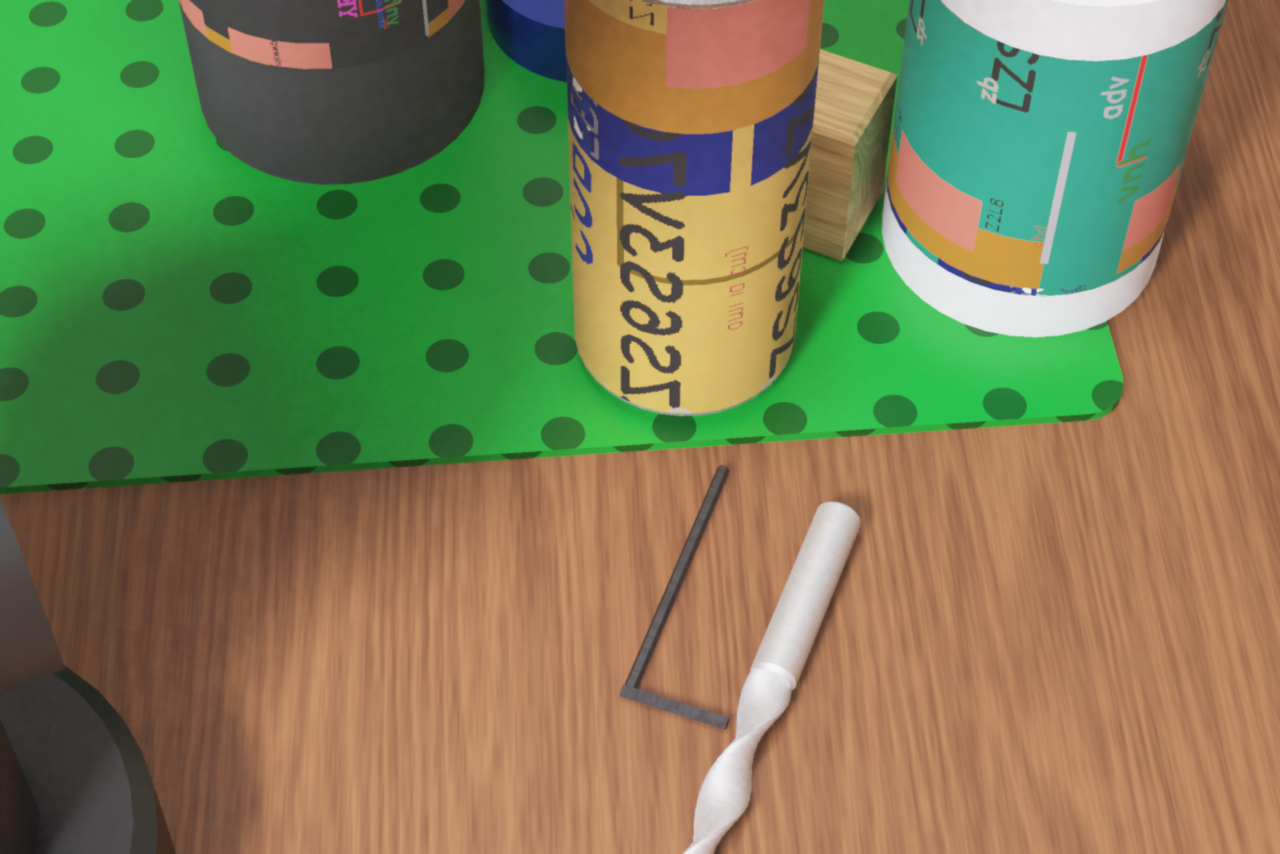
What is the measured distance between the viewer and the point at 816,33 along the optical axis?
0.452 m

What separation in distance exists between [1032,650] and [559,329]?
139mm

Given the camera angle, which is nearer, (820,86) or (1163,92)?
(1163,92)

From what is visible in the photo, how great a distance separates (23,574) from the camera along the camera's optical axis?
326 millimetres

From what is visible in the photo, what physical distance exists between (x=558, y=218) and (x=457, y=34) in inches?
2.06

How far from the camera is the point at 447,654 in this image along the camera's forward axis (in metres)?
0.492

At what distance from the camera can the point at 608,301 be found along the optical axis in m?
0.503

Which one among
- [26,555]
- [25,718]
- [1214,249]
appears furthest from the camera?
[1214,249]

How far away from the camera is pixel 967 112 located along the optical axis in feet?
1.633

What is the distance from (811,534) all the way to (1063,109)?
10.8 centimetres

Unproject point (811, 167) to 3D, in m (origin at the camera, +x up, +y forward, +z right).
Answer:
(0.062, 0.538, 0.041)

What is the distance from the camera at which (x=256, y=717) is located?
1.580 feet

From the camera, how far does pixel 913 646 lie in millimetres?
493

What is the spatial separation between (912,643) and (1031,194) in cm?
10.5

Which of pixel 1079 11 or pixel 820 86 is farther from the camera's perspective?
pixel 820 86

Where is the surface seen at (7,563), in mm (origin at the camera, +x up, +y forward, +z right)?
(-20, 323, -91)

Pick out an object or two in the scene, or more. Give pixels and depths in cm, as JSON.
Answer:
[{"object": "hex key", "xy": [664, 612], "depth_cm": 49.5}]

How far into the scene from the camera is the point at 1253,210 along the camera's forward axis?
22.61 inches
